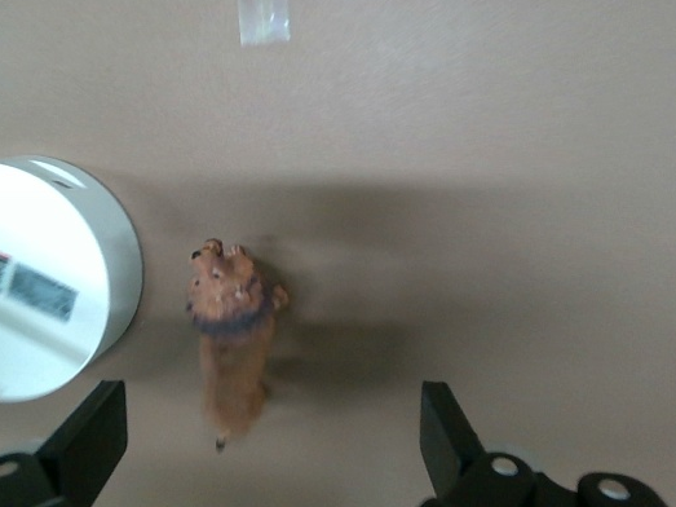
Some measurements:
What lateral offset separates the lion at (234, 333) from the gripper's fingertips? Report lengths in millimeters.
Probably 18 millimeters left.
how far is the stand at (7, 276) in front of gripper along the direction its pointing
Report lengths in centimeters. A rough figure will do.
8 centimeters along the approach axis.
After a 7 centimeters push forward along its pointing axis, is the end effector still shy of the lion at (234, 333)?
no
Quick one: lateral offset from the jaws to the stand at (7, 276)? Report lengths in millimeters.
Close to 137 millimeters left.
